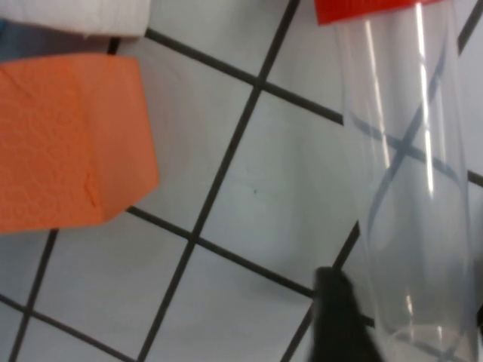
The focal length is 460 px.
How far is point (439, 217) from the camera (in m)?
0.12
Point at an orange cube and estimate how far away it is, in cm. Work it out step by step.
Position in the image: (68, 143)
Edges: (67, 54), (81, 225)
Span in pixels = √((81 - 67)² + (225 - 54)²) = 172 px
Actual span ≈ 3.7 cm
Distance from the camera = focal length × actual span / span in pixels = 460 × 3.7 / 172 = 9.9 cm
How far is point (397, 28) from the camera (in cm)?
11.1
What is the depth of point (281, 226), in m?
0.14
